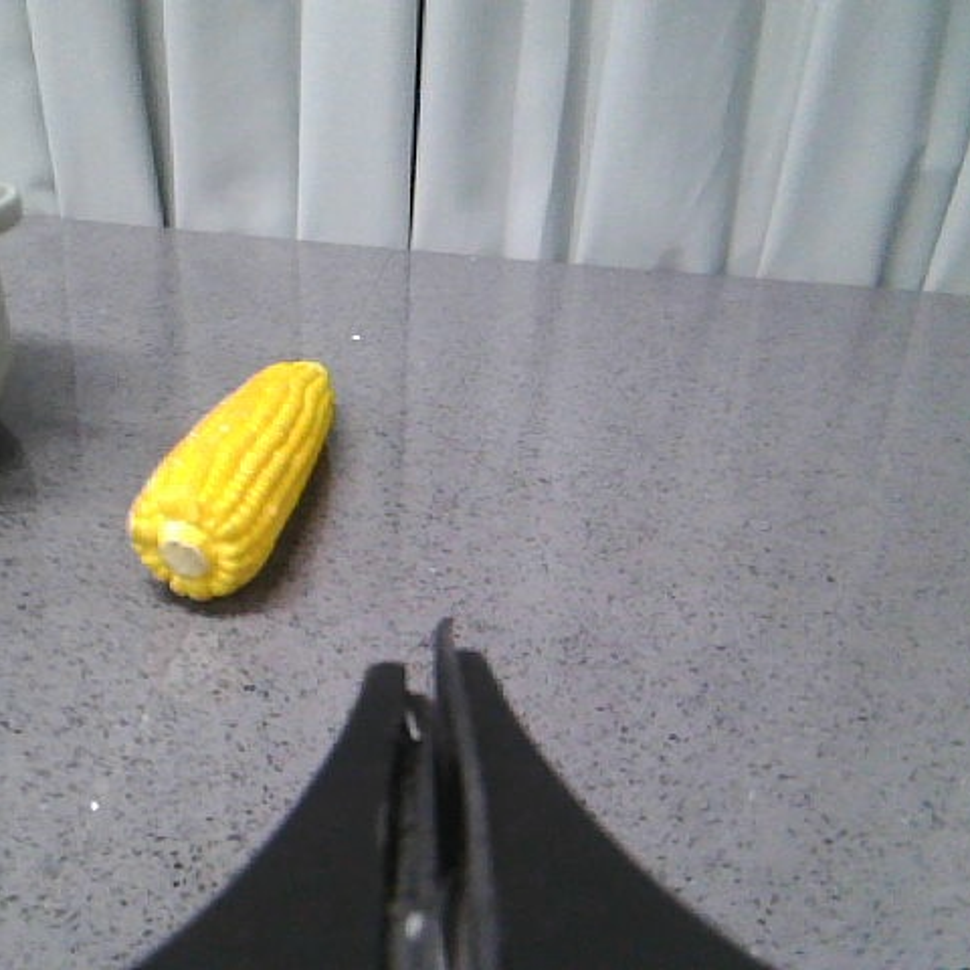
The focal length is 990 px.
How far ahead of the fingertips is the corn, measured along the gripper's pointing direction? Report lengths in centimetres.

21.6 centimetres

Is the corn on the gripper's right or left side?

left

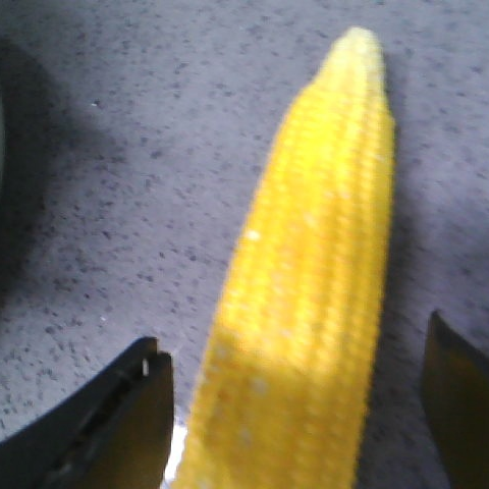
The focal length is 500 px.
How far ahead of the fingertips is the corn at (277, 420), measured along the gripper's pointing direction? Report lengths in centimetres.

0.8 centimetres

